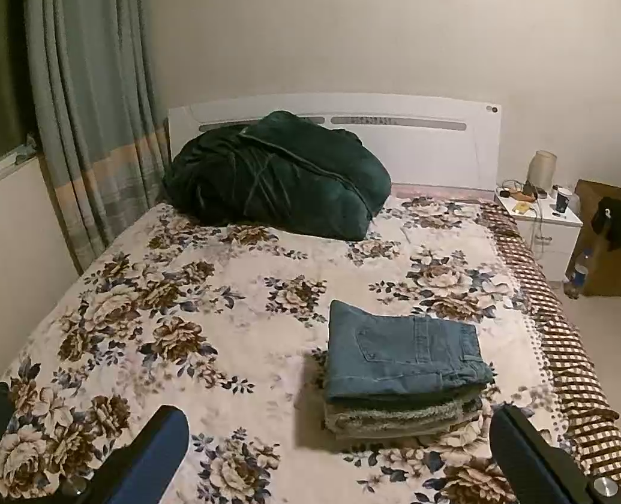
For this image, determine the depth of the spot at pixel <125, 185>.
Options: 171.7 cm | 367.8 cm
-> 171.7 cm
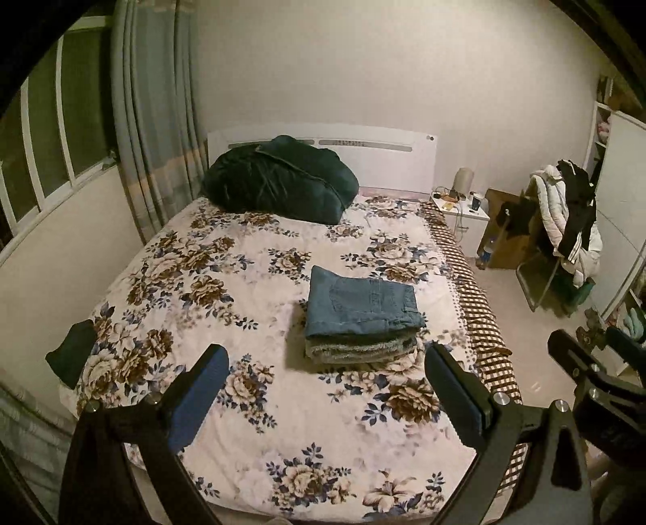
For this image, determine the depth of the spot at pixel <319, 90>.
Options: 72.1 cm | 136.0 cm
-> 136.0 cm
